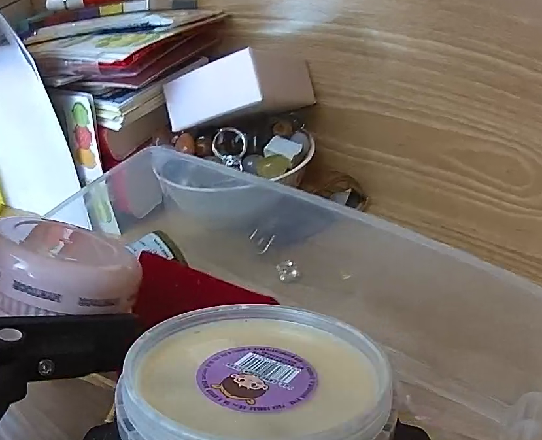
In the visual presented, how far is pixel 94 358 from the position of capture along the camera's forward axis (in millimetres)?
103

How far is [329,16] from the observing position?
0.244 m

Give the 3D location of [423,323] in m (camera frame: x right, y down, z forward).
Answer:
(0.075, 0.048, 0.182)

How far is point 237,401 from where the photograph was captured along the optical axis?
83mm

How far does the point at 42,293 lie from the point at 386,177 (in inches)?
9.59

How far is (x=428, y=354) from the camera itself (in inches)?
7.43

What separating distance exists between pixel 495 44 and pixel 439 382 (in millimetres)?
199

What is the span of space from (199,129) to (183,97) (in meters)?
0.024

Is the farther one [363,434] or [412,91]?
[412,91]

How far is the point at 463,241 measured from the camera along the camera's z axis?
27.6cm

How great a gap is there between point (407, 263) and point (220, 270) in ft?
0.410

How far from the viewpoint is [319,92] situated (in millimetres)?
279

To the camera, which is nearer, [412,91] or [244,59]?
[244,59]

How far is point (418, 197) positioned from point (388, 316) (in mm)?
121

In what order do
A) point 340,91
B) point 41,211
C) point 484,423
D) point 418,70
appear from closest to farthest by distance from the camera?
point 484,423 → point 418,70 → point 340,91 → point 41,211

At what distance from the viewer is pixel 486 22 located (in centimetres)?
19.7

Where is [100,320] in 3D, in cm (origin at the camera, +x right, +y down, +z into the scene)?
(-5.0, 2.8, 10.8)

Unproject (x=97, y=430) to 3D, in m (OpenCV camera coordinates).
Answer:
(-0.043, 0.051, 0.084)

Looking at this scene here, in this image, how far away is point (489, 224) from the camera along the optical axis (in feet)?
0.865

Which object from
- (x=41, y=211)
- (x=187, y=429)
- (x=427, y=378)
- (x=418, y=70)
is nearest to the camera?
(x=187, y=429)

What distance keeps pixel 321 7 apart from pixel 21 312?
0.245 metres

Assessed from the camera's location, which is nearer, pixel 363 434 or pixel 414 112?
pixel 363 434

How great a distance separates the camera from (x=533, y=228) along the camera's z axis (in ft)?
0.806
